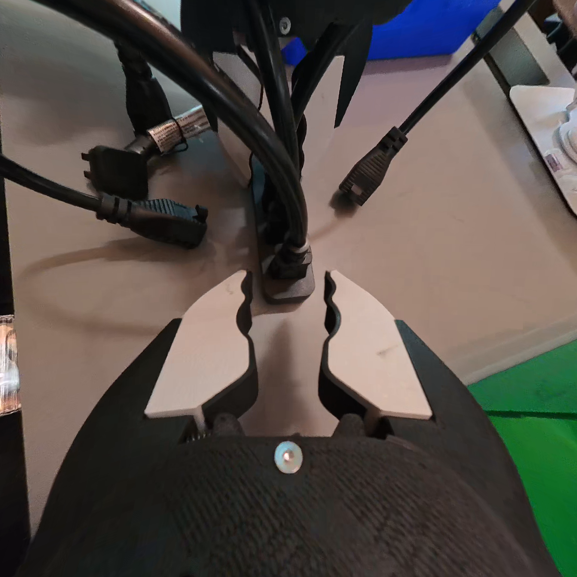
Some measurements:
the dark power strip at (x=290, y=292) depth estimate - 0.185 m.
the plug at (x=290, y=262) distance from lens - 0.149 m.
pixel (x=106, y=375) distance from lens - 0.161 m.
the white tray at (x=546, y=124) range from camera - 0.339 m.
